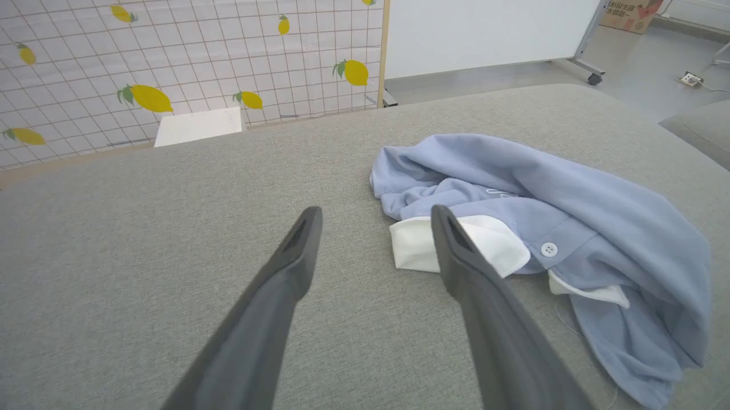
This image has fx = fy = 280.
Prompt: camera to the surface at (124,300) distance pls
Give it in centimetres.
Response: 22 cm.

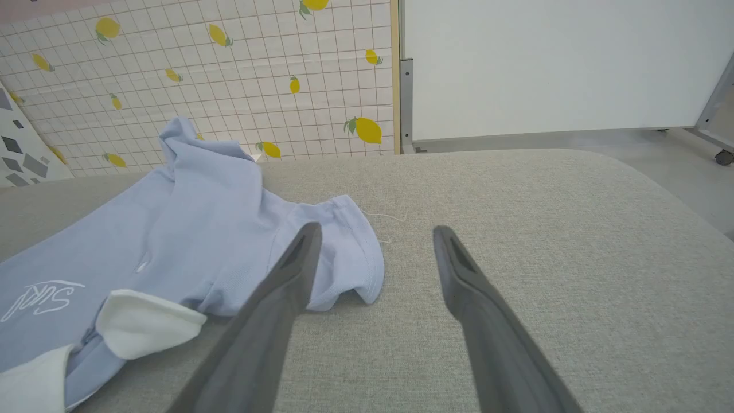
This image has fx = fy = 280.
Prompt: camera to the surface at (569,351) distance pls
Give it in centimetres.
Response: 18 cm.

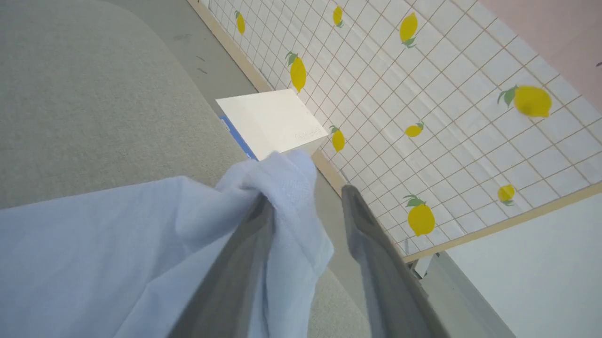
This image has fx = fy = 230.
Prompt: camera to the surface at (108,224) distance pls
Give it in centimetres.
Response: 19 cm.

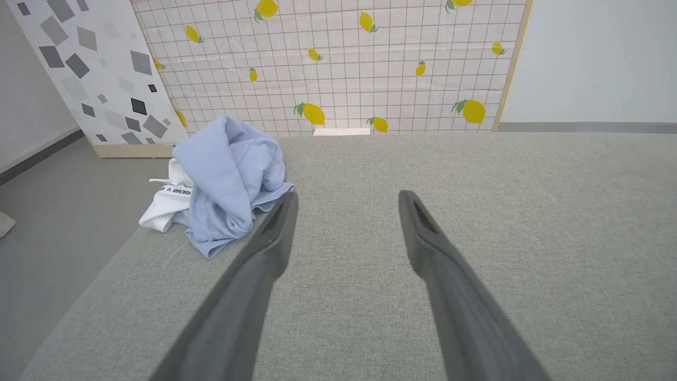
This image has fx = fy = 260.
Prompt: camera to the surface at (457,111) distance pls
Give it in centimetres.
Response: 93 cm.

